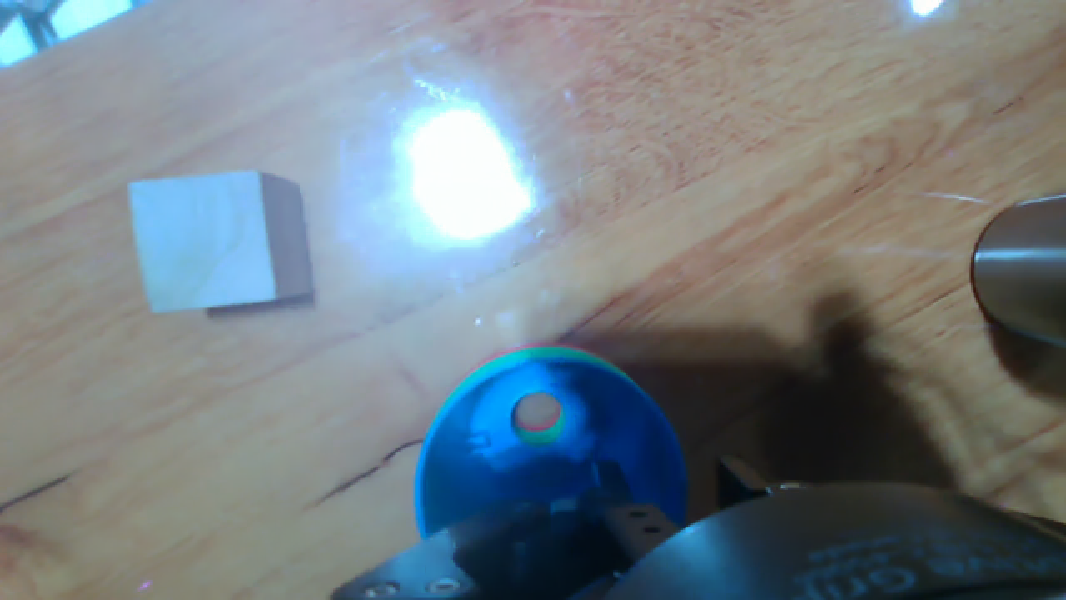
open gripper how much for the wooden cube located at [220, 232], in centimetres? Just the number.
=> 6.3
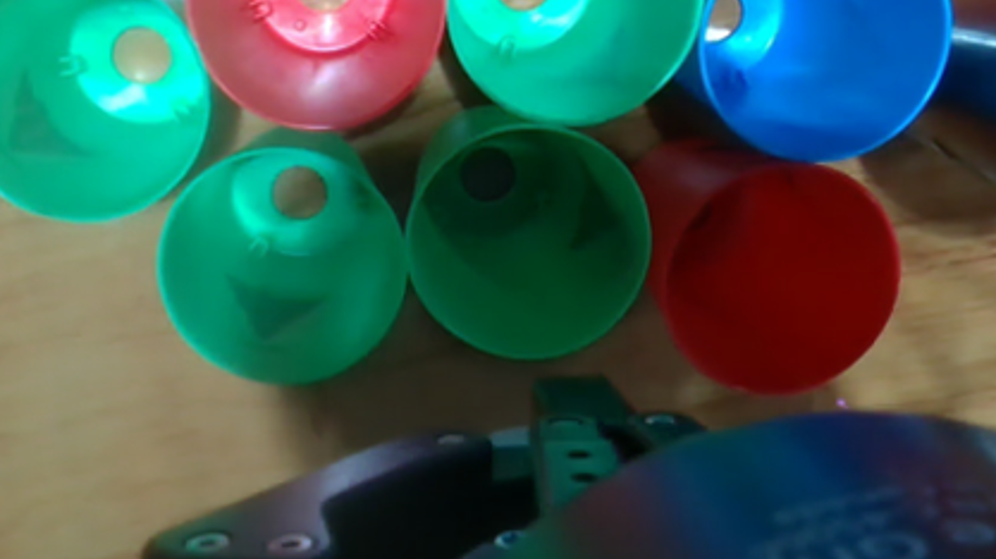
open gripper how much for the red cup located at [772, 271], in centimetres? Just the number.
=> 8.0
